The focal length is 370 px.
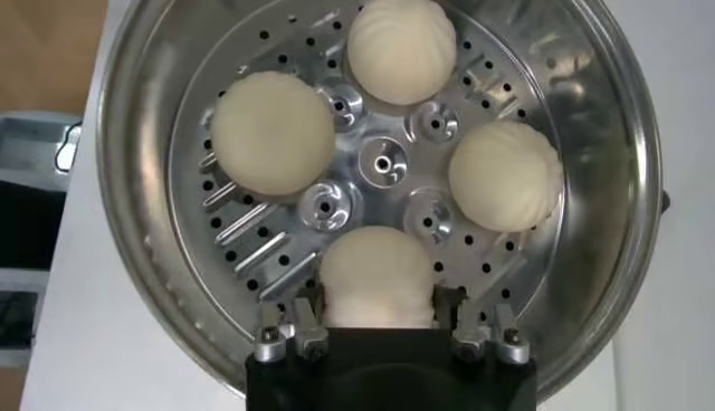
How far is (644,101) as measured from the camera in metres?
0.21

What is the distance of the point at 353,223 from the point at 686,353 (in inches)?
17.34

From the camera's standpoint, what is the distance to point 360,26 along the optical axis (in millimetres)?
236

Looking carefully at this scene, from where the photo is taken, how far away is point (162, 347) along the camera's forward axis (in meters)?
0.35

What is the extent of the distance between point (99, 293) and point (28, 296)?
25.20 inches

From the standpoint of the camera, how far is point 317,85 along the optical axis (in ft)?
0.83

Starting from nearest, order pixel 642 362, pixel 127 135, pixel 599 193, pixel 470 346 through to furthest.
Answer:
pixel 470 346 < pixel 127 135 < pixel 599 193 < pixel 642 362

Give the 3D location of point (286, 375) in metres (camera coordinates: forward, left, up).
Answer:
(0.133, 0.027, -0.062)

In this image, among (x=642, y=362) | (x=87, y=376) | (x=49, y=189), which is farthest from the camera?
(x=49, y=189)

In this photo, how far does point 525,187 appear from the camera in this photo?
22.1cm

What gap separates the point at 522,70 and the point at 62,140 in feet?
3.27

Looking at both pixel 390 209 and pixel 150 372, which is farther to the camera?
pixel 150 372

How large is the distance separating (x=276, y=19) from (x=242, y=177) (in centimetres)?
11.8

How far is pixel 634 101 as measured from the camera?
0.21 meters

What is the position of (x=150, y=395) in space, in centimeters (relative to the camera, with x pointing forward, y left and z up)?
(34.1, 19.9, -17.7)

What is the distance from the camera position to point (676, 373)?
407mm

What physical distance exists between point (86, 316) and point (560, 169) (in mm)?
425

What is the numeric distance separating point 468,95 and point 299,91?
12.0cm

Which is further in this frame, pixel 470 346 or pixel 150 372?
pixel 150 372

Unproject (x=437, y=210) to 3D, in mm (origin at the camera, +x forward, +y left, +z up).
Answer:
(248, -51, -2)

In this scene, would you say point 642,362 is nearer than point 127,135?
No

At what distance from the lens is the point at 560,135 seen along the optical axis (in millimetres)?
247

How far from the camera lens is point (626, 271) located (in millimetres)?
193
